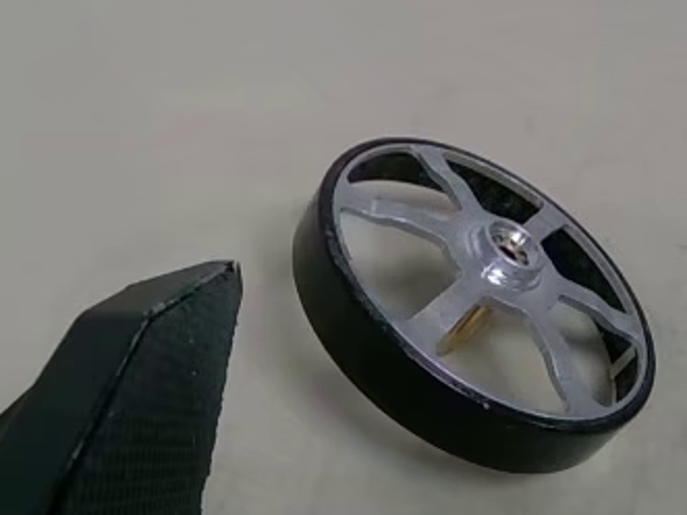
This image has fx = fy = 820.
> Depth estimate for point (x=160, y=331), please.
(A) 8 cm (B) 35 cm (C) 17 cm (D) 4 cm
A
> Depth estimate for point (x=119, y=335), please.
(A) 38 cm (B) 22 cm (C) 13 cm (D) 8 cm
D
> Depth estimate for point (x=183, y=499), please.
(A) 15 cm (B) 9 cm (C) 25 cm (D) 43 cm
B
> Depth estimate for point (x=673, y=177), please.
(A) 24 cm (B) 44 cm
A
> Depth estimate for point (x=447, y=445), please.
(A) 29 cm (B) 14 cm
B
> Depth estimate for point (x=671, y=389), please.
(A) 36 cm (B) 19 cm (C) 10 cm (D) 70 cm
B
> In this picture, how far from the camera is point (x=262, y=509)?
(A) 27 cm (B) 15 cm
B
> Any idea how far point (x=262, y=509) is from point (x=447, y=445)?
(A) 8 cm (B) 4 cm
B
